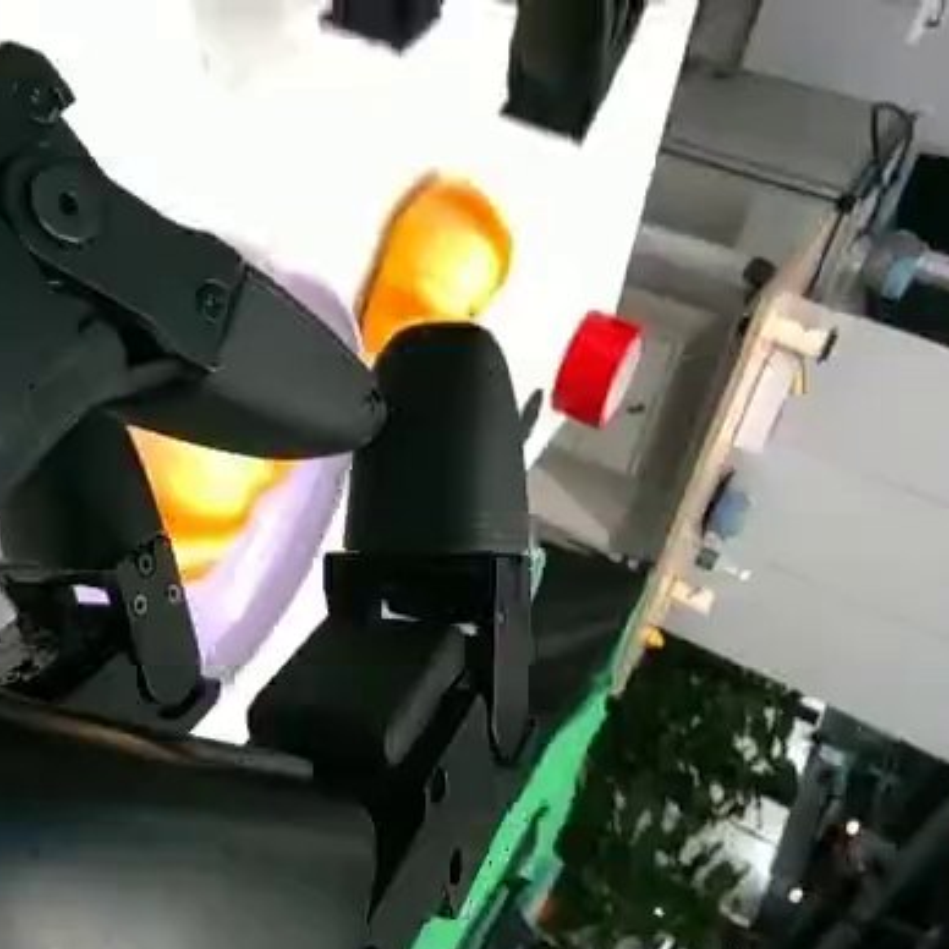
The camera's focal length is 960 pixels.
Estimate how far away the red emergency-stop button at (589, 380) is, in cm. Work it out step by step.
True size ~ 9.4 cm
Edges: (571, 419), (619, 318)
Size in the image = sqrt((619 - 571)**2 + (419 - 318)**2) = 112 px
Depth = focal length * true size / size in the image = 960 * 9.4 / 112 = 80.6 cm
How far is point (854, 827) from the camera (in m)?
5.32
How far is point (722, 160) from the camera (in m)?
2.22
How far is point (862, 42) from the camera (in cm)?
254.1
